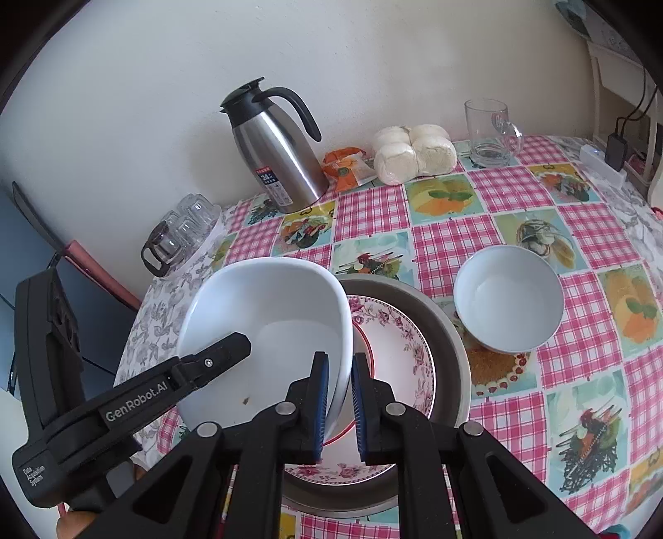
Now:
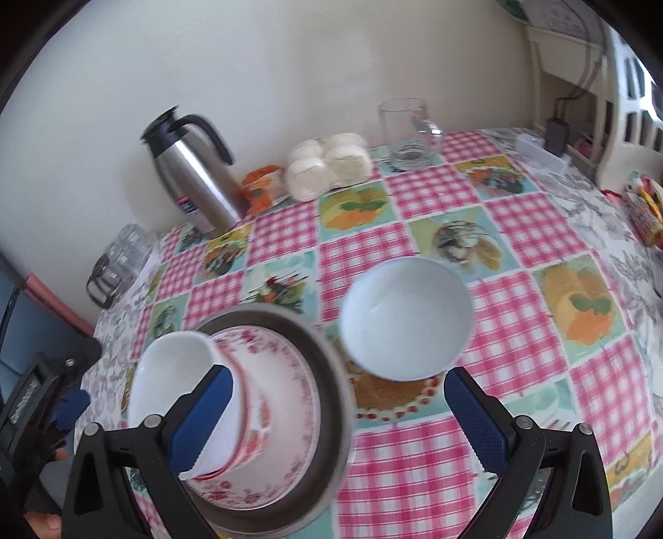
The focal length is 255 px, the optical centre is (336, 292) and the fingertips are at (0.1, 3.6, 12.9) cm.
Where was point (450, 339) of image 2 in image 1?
[543, 322]
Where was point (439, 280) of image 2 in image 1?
[533, 269]
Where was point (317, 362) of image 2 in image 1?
[433, 333]
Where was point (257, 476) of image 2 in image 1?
[354, 449]
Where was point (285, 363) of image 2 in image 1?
[397, 334]
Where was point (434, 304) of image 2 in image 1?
[527, 290]
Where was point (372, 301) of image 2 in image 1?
[477, 280]
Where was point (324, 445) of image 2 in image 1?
[436, 414]
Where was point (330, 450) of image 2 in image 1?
[440, 420]
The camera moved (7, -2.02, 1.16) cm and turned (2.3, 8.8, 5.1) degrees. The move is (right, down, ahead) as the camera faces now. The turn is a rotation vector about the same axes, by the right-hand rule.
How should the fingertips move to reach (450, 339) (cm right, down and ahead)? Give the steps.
Same point in image 1: (543, 322)
Lens distortion: too large to triangulate
Depth by eye ≈ 19.6 cm
Right of the camera ≈ 9.6 cm
Down from the camera ≈ 3.9 cm
Offset = (right, down, depth) - fingertips = (9.6, 3.9, 19.6) - (0.1, 3.6, 12.9) = (9.5, 0.3, 6.7) cm
Would closing now pinch that exact spot? no
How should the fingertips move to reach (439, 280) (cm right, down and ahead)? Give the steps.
Same point in image 1: (533, 269)
Lens distortion: too large to triangulate
Depth by eye ≈ 22.0 cm
Right of the camera ≈ 9.4 cm
Down from the camera ≈ -1.1 cm
Offset = (right, down, depth) - fingertips = (9.4, -1.1, 22.0) - (0.1, 3.6, 12.9) = (9.3, -4.7, 9.1) cm
Would closing now pinch that exact spot? no
